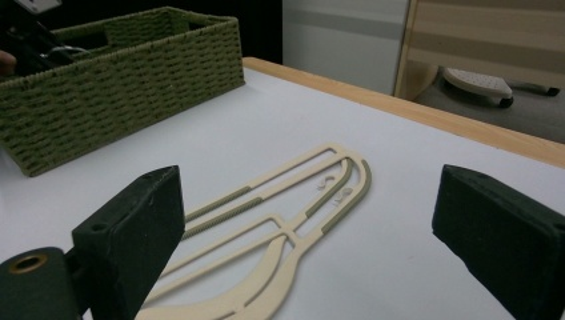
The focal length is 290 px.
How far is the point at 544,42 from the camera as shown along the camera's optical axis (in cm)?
105.8

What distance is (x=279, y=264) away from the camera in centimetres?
25.7

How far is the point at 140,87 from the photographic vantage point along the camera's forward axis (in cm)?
43.0

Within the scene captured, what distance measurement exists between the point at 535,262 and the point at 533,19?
4.640ft

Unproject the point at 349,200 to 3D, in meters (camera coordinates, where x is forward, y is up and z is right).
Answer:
(0.309, -0.044, 0.072)

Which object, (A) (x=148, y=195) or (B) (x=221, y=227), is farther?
(B) (x=221, y=227)

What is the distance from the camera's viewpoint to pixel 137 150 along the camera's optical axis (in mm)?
414

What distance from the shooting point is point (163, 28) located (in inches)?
25.92

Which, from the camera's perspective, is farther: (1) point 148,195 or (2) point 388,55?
(2) point 388,55

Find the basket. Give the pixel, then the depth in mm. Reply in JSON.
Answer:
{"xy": [125, 100], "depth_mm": 422}

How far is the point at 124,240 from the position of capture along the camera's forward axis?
63 mm

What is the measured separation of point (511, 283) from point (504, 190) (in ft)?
0.075

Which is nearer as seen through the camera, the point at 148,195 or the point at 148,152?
the point at 148,195

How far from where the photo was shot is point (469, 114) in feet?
5.170

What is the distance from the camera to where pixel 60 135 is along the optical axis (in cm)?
37.9

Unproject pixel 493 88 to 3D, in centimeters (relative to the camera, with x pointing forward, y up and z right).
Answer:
(155.6, 38.4, 114.7)

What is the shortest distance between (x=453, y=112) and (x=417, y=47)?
46.6cm

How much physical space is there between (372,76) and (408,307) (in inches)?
59.40
